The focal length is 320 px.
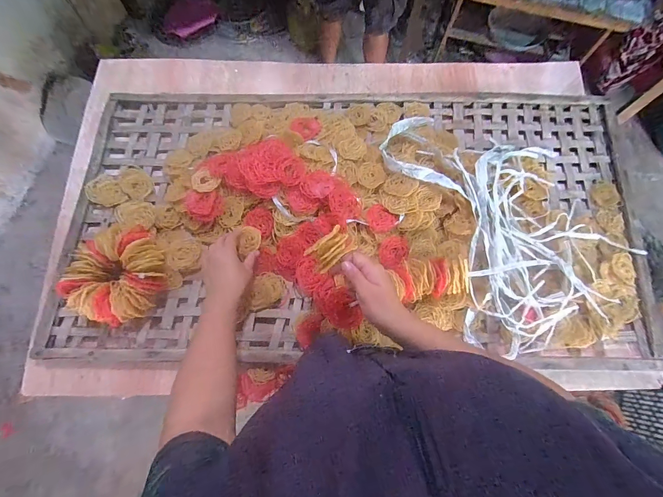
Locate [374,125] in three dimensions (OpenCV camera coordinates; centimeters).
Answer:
(9.8, -27.9, 71.8)

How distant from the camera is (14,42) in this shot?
3.854 feet

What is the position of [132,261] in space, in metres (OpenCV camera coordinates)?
(-0.359, 0.023, 0.575)

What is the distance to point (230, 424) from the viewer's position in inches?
14.99

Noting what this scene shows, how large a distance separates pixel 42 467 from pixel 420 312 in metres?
1.514

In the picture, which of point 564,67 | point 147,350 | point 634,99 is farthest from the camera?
point 634,99

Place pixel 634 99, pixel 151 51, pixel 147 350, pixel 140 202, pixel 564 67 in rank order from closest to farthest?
pixel 147 350
pixel 140 202
pixel 564 67
pixel 634 99
pixel 151 51

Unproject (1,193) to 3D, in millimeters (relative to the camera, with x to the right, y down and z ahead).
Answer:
(-1346, -224, 1296)

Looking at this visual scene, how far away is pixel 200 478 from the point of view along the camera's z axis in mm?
260

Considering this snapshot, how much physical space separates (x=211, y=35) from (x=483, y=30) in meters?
1.333

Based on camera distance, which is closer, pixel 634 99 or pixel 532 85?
pixel 532 85

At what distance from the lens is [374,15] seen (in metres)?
1.146

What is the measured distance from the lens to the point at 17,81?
121.6 cm

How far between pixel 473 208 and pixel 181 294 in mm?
592

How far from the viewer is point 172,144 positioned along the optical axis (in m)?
0.719

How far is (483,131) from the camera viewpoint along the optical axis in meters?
0.723

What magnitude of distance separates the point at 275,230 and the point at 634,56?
5.318 ft

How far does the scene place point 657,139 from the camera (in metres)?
1.396

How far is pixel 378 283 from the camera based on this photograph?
0.429 m

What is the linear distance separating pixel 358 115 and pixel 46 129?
145.7 cm

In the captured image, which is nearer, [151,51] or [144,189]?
[144,189]

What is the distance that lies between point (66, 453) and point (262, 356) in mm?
1212
